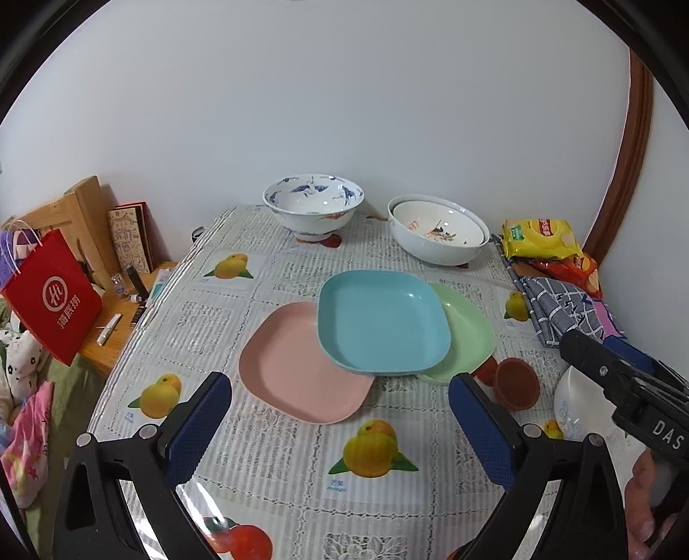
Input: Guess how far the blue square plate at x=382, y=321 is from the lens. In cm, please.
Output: Seen from the camera, the blue square plate at x=382, y=321 lies at a depth of 30 cm.
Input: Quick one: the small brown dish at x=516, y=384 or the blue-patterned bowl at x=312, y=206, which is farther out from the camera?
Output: Between the blue-patterned bowl at x=312, y=206 and the small brown dish at x=516, y=384, the more distant from the lens is the blue-patterned bowl.
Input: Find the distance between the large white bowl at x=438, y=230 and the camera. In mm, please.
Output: The large white bowl at x=438, y=230 is at a depth of 521 mm.
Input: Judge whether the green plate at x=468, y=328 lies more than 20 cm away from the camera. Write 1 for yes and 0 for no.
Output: 1
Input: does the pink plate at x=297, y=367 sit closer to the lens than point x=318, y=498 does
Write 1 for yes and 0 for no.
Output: 0
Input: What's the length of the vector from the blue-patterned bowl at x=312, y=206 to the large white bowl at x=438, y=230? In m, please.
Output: The estimated distance from the large white bowl at x=438, y=230 to the blue-patterned bowl at x=312, y=206 is 0.26 m.
